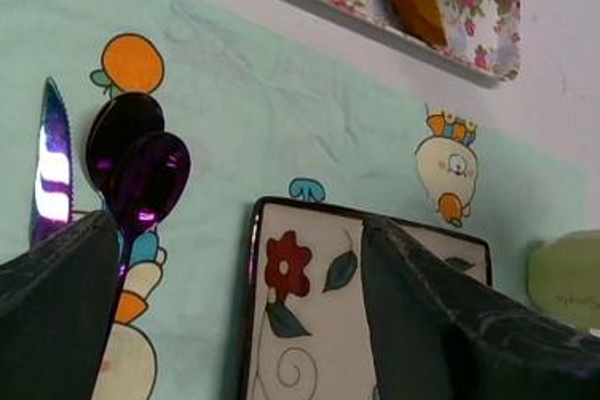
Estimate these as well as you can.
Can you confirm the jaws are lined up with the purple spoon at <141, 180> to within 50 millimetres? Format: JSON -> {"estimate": false}
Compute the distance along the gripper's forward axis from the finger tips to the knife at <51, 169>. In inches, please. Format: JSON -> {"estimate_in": 4.2}
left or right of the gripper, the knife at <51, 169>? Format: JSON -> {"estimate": "left"}
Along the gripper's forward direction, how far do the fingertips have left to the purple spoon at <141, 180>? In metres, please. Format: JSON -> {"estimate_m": 0.104}
